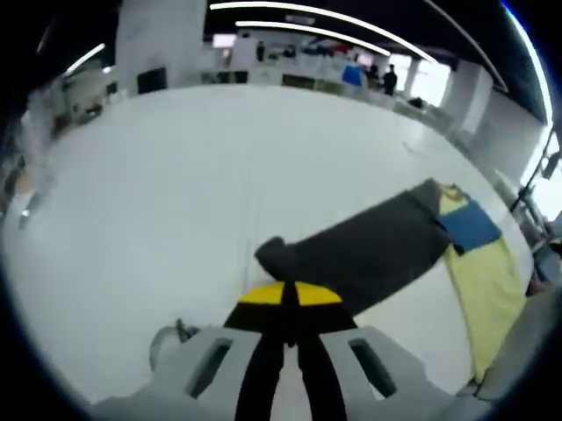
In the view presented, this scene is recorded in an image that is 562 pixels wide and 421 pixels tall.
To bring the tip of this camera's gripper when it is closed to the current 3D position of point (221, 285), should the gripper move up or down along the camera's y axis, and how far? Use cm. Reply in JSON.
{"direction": "down", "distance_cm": 2.1}

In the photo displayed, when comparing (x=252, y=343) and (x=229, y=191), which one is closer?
(x=252, y=343)

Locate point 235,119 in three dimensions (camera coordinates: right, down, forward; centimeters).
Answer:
(-12.7, -21.2, 41.4)

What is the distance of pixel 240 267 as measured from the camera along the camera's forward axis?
0.544ft

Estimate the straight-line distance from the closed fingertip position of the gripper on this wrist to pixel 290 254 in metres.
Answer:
0.021

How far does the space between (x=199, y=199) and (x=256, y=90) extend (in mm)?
685

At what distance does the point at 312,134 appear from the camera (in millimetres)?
401

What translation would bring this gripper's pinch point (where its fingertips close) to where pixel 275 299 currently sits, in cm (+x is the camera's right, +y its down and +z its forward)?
(-0.4, -0.1, -3.4)

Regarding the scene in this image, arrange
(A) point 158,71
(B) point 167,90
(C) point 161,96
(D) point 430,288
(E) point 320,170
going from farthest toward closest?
(A) point 158,71 → (B) point 167,90 → (C) point 161,96 → (E) point 320,170 → (D) point 430,288

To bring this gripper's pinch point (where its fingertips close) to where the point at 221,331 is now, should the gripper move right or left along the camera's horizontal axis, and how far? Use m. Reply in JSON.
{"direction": "left", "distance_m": 0.024}

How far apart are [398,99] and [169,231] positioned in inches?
118.85

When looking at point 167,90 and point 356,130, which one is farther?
point 167,90

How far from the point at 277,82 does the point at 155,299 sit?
7.530 feet

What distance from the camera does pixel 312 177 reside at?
28.0cm

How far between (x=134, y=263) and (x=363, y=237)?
0.263m

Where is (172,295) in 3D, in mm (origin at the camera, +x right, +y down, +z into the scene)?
(-104, 81, 132)

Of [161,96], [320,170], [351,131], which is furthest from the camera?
[161,96]

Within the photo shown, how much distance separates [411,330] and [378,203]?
18.7cm

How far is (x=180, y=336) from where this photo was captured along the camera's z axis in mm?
98

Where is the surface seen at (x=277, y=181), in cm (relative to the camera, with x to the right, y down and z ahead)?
(-1.4, -3.5, 26.2)

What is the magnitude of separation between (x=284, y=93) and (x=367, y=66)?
4.909 metres

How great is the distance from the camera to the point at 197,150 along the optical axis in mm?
298

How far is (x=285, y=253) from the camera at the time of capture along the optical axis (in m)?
0.141

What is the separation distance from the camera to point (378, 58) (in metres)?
3.754

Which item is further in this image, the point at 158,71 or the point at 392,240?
the point at 158,71

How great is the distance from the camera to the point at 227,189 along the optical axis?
0.780ft

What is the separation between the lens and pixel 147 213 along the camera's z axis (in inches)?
7.39
